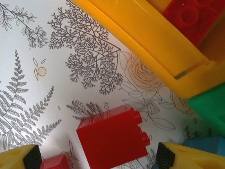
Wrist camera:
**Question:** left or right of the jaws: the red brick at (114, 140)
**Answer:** Right.

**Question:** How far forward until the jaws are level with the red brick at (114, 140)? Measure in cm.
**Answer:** 1 cm.

